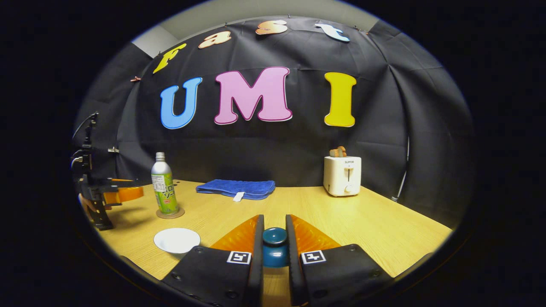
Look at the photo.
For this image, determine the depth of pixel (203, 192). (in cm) ~56.7 centimetres
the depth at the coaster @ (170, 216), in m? ~0.270 metres
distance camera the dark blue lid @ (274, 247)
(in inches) ~3.5 inches
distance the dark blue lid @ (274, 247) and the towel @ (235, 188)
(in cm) ~53.7 centimetres
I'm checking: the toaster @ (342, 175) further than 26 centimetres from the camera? yes
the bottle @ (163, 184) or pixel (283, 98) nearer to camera the bottle @ (163, 184)
